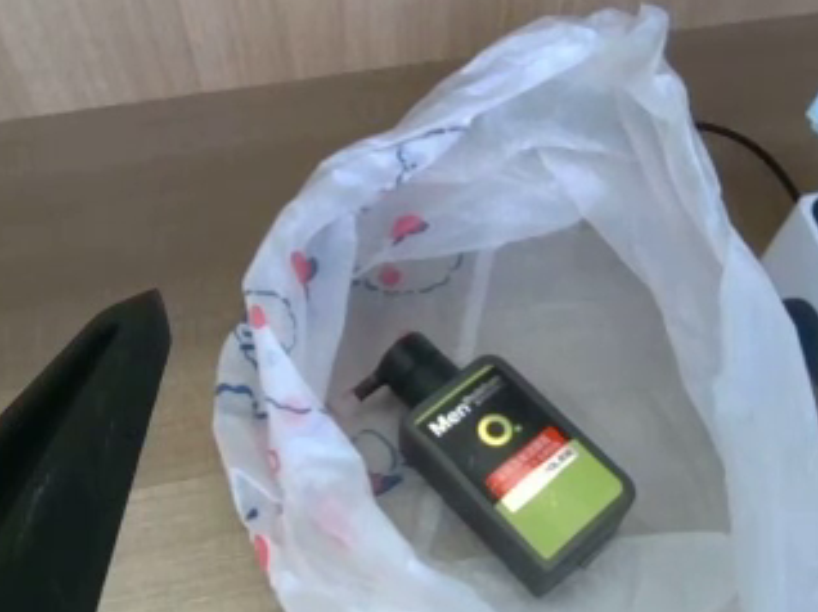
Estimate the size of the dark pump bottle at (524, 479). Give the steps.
True span ~ 12.8 cm
Endpoints: (392, 347), (596, 551)
Span in the image = sqrt((596 - 392)**2 + (551 - 347)**2) = 288 px
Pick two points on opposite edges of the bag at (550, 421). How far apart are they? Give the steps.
True span ~ 23.0 cm
Endpoints: (255, 542), (788, 324)
Span in the image = sqrt((788 - 255)**2 + (542 - 324)**2) = 576 px
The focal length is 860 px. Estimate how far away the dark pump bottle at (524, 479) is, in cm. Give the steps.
Depth = focal length * true span / span in the image = 860 * 12.8 / 288 = 38.2 cm
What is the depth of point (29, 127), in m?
0.514
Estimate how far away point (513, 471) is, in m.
0.367
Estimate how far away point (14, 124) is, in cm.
51.3
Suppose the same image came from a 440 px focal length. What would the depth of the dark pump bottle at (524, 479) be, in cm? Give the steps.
Depth = focal length * true span / span in the image = 440 * 12.8 / 288 = 19.6 cm
